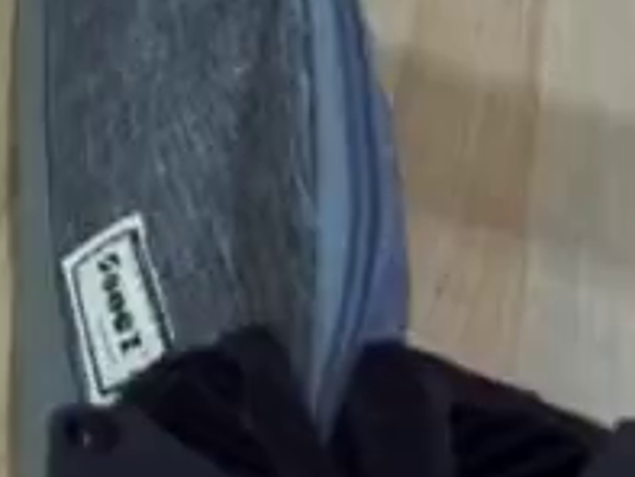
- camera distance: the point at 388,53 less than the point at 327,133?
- Nope
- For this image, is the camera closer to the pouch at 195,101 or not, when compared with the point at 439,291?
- Yep
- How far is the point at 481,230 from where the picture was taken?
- 35.2 cm
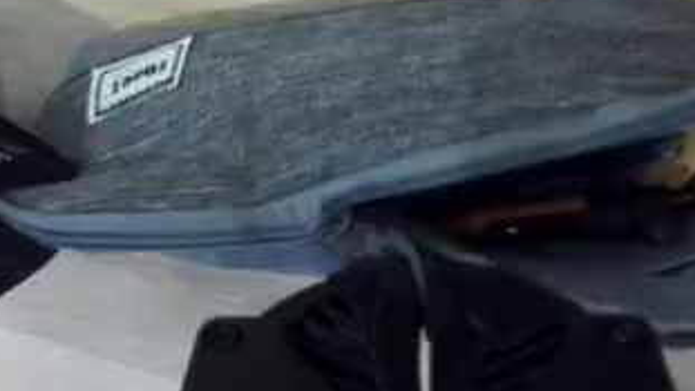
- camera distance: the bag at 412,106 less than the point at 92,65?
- Yep
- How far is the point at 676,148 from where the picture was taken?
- 22.7 cm
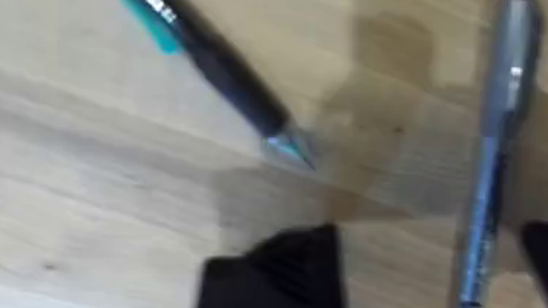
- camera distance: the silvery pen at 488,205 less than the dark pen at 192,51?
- Nope
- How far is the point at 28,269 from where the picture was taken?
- 21.4 cm
